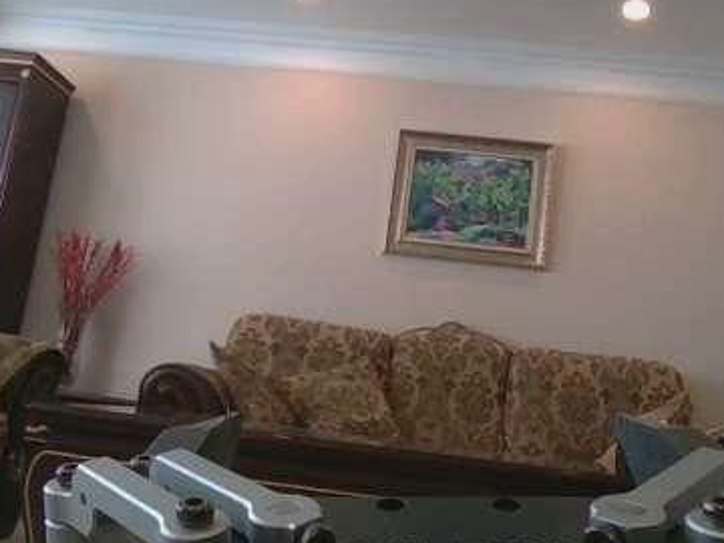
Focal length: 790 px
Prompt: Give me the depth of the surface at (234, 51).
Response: 421.7 centimetres.

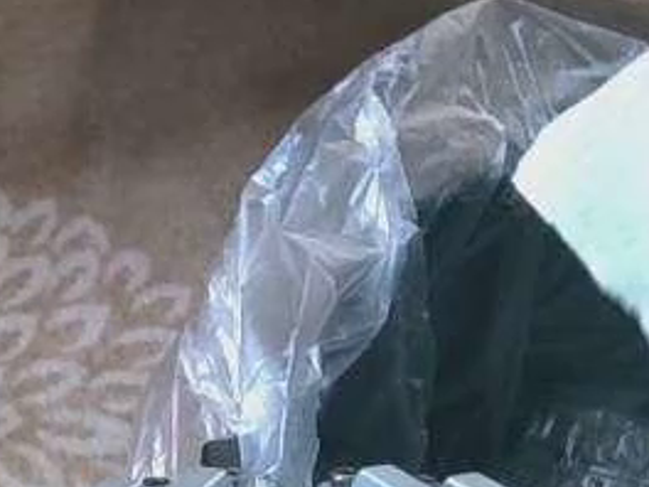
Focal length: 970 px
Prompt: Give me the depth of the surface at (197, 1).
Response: 108.0 centimetres.

